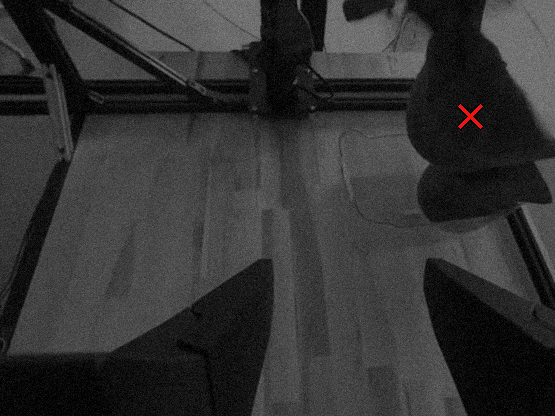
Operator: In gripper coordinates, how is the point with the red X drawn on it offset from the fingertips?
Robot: right: 13.8 cm / up: 1.2 cm / forward: 28.5 cm
